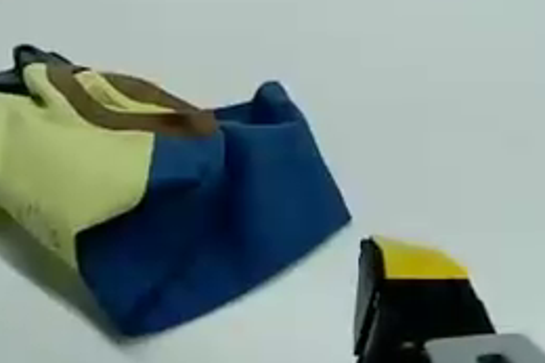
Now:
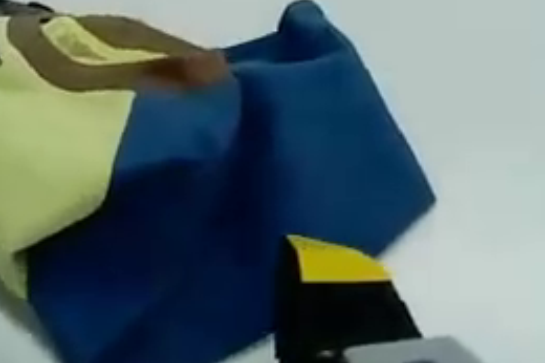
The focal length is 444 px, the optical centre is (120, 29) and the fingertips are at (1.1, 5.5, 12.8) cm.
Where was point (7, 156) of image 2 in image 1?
[60, 170]
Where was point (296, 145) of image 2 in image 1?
[261, 180]
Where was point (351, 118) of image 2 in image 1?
[299, 166]
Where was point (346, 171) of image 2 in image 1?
[294, 198]
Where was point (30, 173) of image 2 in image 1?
[79, 182]
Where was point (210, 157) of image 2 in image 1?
[207, 182]
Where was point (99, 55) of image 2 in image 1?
[123, 105]
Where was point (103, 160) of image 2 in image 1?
[137, 179]
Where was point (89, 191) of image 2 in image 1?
[125, 198]
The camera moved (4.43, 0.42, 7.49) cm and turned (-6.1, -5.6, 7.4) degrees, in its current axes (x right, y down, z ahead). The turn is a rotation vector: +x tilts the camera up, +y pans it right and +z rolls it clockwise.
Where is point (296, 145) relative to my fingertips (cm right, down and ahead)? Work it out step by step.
Same point in image 1: (261, 180)
Lens distortion: too large to triangulate
Depth by eye ~ 14.5 cm
Right of the camera ~ 6.2 cm
Down from the camera ~ 4.1 cm
Offset = (right, down, depth) - fingertips = (6.2, 4.1, 14.5) - (1.1, 5.5, 12.8) = (5.1, -1.4, 1.7) cm
Between the fingers? no
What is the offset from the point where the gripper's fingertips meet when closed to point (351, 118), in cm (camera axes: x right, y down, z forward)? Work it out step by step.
Same point in image 1: (299, 166)
Lens distortion: too large to triangulate
Depth by eye ~ 14.3 cm
Right of the camera ~ 8.3 cm
Down from the camera ~ 3.2 cm
Offset = (right, down, depth) - fingertips = (8.3, 3.2, 14.3) - (1.1, 5.5, 12.8) = (7.2, -2.3, 1.5) cm
Between the fingers? no
